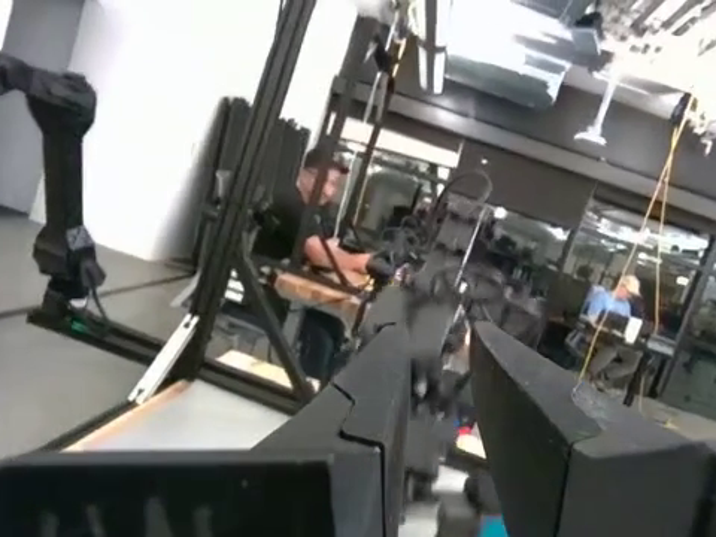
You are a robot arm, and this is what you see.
Could you estimate how far pixel (627, 178) is from the camera? Report lengths in metres.
Answer:
Depth: 3.9 m.
Could you estimate how far pixel (673, 55) is from the camera? Report lengths in metres.
Answer:
Depth: 3.0 m.
Could you estimate how far pixel (607, 337) is from the camera? Report lengths in metres.
Answer:
Depth: 3.6 m.
Could you estimate how far pixel (328, 72) is from the camera? Report lengths in metres.
Answer:
Depth: 3.8 m.
Could you estimate how far pixel (463, 29) is from the camera? Report lengths in metres.
Answer:
Depth: 3.4 m.
Could you estimate how far pixel (55, 275) is from the camera? Report lengths in metres.
Answer:
Depth: 0.8 m.
So how far away from us is pixel (669, 251) in this picture? Report lengths in metres.
Answer:
It's roughly 3.9 m from the lens.
Taking depth into account, what's the distance between pixel (607, 337) and pixel (627, 178)? Report lengths in metres.
Answer:
That's roughly 1.4 m.
